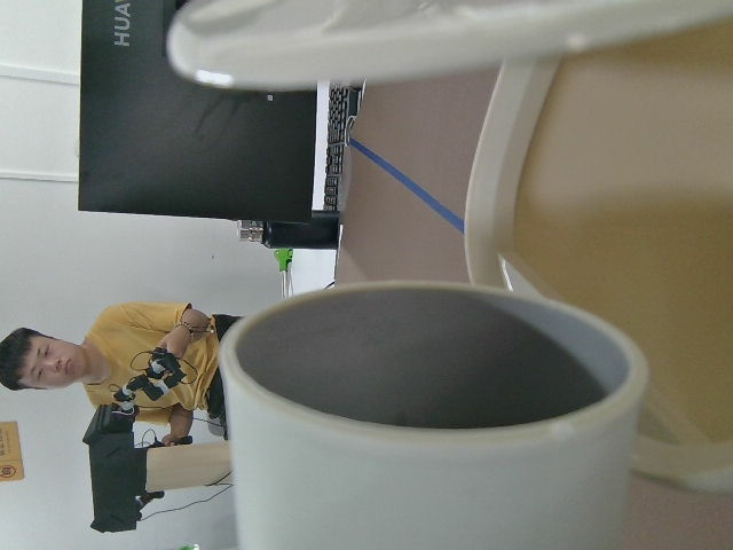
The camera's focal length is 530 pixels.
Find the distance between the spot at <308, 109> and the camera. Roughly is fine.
around 79 cm
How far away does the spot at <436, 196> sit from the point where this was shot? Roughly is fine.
around 50 cm
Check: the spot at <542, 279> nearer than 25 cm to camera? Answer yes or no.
yes
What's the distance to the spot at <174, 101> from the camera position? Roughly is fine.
around 72 cm
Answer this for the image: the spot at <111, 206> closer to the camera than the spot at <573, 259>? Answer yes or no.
no
